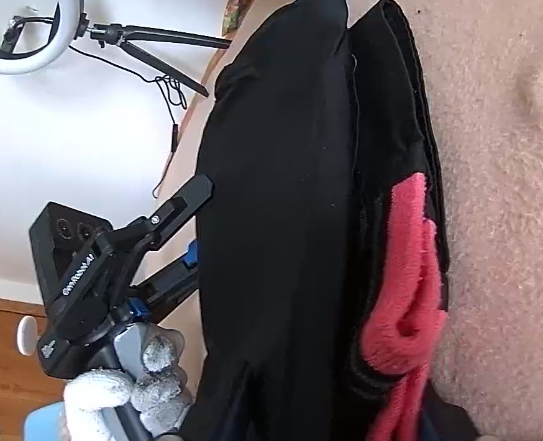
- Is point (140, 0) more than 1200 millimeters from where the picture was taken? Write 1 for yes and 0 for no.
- 0
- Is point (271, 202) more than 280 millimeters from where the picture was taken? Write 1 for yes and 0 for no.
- 0
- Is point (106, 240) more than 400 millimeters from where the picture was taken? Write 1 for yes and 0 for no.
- 0
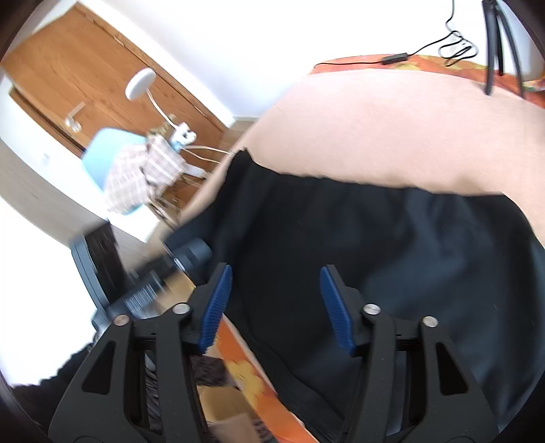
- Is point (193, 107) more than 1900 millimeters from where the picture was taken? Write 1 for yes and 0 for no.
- 0
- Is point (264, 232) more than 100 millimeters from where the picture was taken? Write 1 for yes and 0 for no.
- 1
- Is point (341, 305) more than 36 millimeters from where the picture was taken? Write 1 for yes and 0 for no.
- 1
